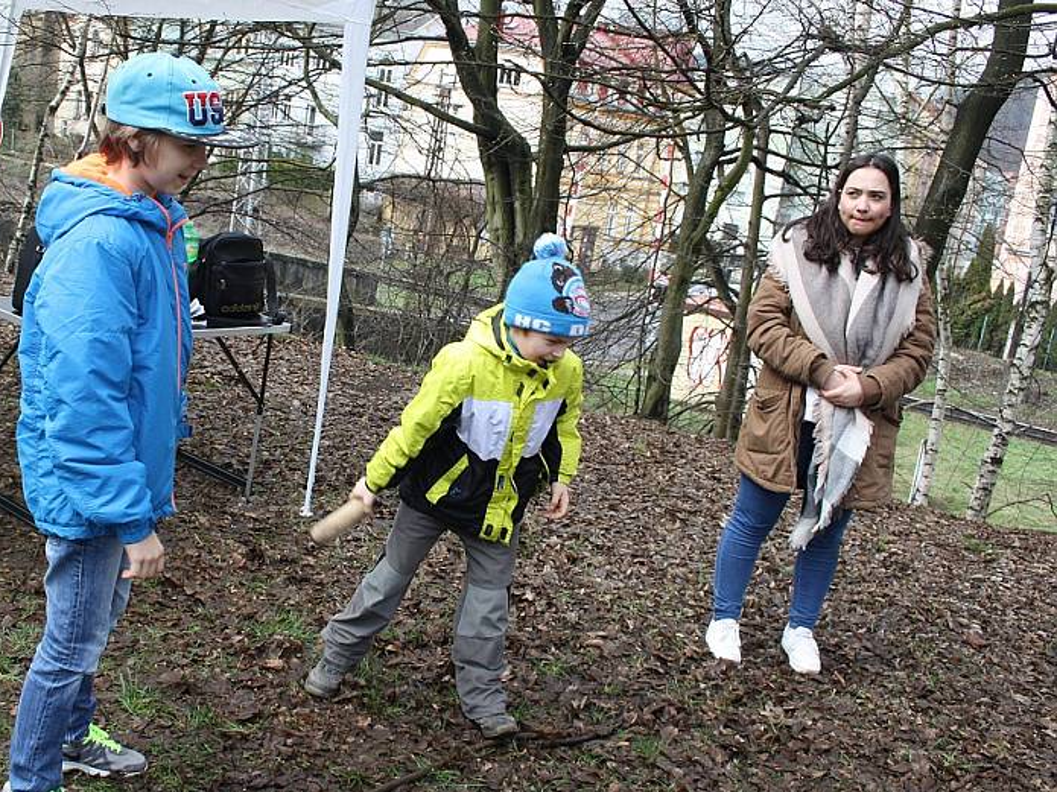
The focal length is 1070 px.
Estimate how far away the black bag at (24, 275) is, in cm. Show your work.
Edge pixels: (36, 229), (13, 312)
Physical span ≈ 32.9 cm
Span in pixels = √((36 − 13)² + (312 − 229)²) = 86 px
Distance from the camera = focal length × physical span / span in pixels = 1070 × 32.9 / 86 = 409.3 cm
